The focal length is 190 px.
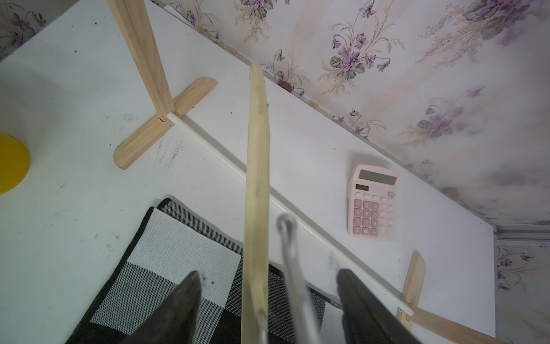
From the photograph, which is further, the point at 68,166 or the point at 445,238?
the point at 445,238

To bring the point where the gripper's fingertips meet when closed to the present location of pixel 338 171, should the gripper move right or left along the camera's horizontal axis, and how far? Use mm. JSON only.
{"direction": "right", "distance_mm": 154}

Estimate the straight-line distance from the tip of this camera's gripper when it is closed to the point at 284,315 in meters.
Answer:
0.29

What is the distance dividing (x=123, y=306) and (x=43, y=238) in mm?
144

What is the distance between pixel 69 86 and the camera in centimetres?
33.0

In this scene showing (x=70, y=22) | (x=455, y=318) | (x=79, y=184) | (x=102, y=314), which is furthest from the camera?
(x=455, y=318)

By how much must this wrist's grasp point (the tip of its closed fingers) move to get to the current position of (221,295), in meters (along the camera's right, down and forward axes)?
(-0.080, 0.137, 0.210)

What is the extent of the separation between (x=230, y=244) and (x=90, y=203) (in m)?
0.22

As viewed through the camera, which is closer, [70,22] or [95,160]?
[95,160]

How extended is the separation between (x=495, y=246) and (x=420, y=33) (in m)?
0.67

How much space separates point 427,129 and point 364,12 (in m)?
0.28

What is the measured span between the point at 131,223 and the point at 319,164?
1.197 feet

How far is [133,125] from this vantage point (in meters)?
0.34

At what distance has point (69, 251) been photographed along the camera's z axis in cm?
27.5

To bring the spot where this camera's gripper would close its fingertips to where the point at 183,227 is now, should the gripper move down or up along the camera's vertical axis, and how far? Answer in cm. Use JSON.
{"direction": "down", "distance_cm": 3.8}

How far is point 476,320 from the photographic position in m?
0.44

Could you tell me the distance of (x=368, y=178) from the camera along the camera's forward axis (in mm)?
421

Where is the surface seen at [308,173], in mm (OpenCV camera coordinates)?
(81, 8, 418)

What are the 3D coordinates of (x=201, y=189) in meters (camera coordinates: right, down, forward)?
(-0.125, 0.033, 0.348)

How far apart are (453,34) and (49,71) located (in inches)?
25.88

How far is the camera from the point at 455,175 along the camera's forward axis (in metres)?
0.50

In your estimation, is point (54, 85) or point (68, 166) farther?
point (54, 85)

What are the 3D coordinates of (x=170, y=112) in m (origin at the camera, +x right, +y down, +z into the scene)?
(-0.179, -0.095, 0.343)

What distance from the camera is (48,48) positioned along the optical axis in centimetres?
33.5

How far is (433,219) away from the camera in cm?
48.6

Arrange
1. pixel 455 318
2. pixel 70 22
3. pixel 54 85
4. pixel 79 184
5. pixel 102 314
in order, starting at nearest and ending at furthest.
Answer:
pixel 102 314
pixel 79 184
pixel 54 85
pixel 70 22
pixel 455 318

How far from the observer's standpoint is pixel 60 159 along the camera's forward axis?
0.985 ft
